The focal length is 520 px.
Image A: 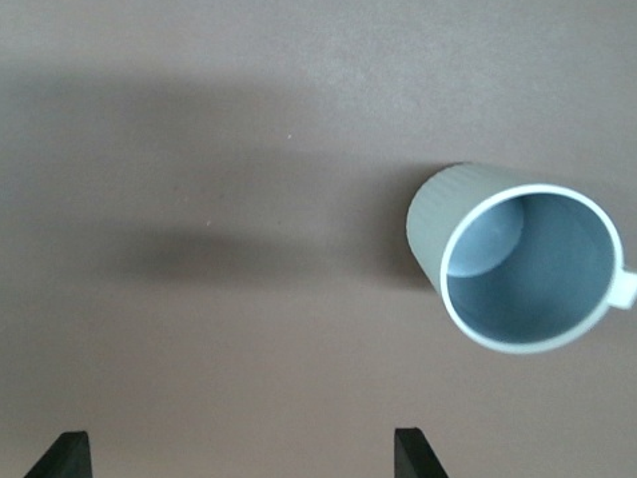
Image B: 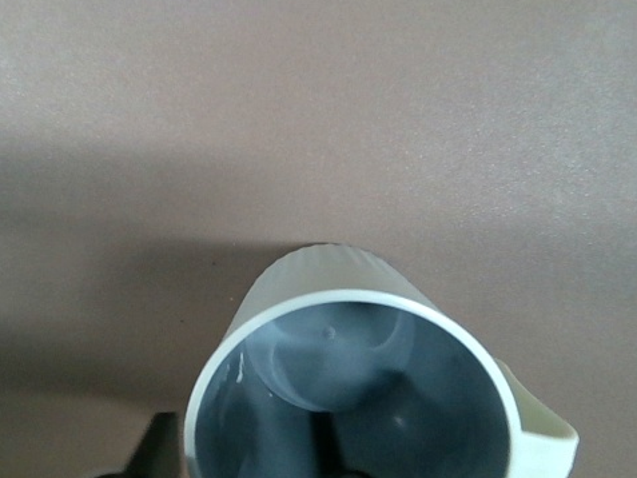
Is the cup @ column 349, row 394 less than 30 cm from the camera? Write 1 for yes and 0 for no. 1
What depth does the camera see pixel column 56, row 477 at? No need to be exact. 23 cm.
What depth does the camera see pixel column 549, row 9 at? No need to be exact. 20 cm.
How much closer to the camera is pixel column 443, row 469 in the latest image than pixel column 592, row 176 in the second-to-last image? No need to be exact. 18 cm.
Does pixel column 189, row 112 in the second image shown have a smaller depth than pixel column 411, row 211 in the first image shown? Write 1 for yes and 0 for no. 1
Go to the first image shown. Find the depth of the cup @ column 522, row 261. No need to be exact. 32 cm.
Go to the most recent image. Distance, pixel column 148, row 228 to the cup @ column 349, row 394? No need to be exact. 11 cm.
